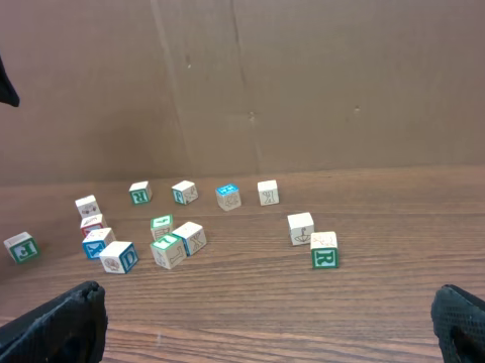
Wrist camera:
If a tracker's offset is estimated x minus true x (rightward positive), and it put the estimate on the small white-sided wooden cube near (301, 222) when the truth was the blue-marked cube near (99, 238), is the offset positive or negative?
Positive
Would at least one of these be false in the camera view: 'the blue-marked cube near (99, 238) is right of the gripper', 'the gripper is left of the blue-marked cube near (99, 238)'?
Yes
